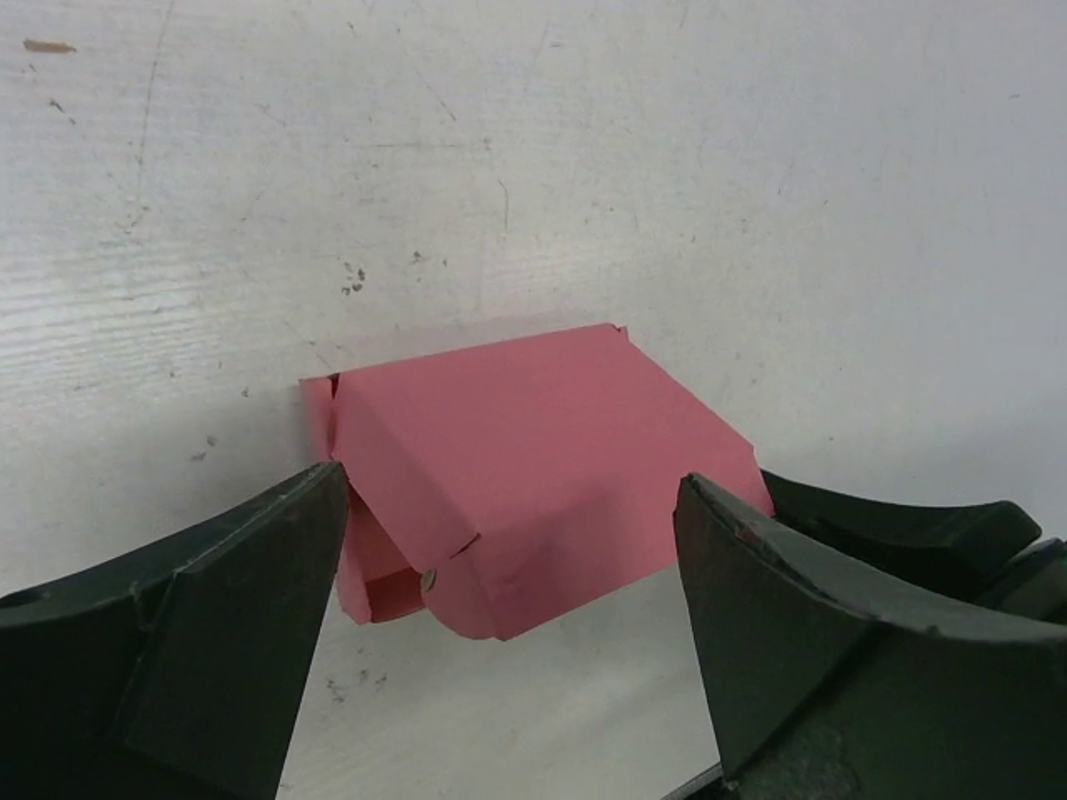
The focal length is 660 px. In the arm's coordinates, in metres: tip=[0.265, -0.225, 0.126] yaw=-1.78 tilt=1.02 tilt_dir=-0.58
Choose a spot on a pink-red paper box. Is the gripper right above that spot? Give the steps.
Pink-red paper box: at (517, 467)
Where the gripper would land: (457, 474)
Error right in the image ≈ 0.020 m
Error up in the image ≈ 0.002 m
Image right, in the arm's axes = (cos(yaw), sin(yaw)) = (cos(-1.78), sin(-1.78)) = (-0.208, -0.978)
Image up, in the arm's axes = (-sin(yaw), cos(yaw)) = (0.978, -0.208)
Move = error right × image right + error up × image up = 0.020 × (-0.208, -0.978) + 0.002 × (0.978, -0.208) = (-0.002, -0.020) m
Goal = tip + move = (0.265, -0.225) + (-0.002, -0.020) = (0.263, -0.245) m
Length of the move = √((-0.002)² + (-0.020)²) = 0.02010 m
Lined up (within 0.02 m)? 0.02010 ≥ 0.02, so no
